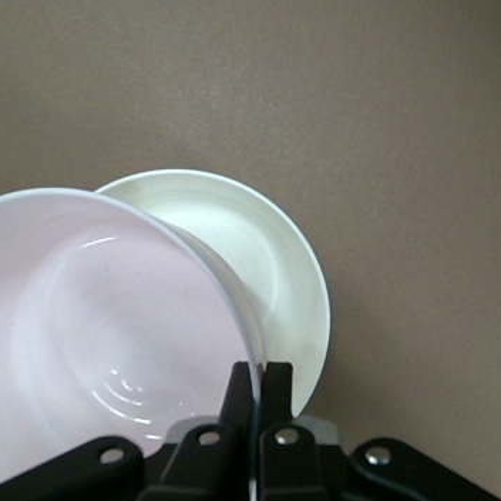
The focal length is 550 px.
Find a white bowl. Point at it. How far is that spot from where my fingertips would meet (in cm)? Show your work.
Where the fingertips would meet: at (261, 395), depth ≈ 16.4 cm
White bowl: at (265, 265), depth ≈ 24.2 cm
Forward = object depth − fingertip depth = 24.2 − 16.4 = 7.8 cm
Right of the fingertips ≈ -0.3 cm
Down from the fingertips ≈ -2.8 cm
Total distance = √(forward² + right² + down²) = √(7.8² + (-0.3)² + (-2.8)²) = 8.3 cm
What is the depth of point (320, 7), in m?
0.264
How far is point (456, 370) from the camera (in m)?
0.262
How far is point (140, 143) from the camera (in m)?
0.255
